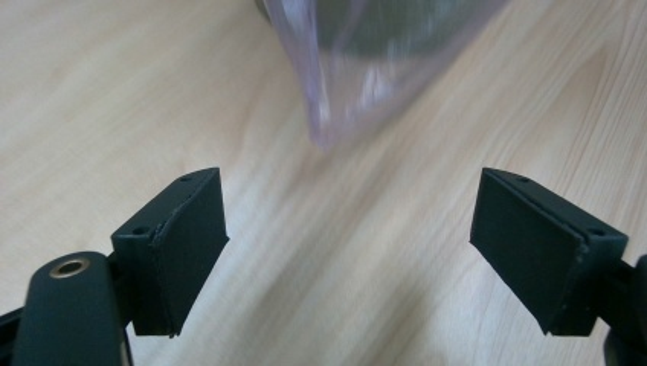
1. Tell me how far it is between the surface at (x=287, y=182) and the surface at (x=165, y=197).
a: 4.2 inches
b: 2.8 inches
b
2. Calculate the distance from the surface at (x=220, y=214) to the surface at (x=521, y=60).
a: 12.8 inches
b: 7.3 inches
b
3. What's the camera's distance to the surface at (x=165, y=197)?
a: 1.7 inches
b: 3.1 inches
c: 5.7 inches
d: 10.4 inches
b
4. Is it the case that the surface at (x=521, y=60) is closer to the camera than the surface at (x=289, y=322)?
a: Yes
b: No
b
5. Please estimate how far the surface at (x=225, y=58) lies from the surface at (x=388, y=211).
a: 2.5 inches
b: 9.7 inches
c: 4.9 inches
c
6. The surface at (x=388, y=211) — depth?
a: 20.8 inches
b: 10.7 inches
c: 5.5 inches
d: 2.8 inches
c
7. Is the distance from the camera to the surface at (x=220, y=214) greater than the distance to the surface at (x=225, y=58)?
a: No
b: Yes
a
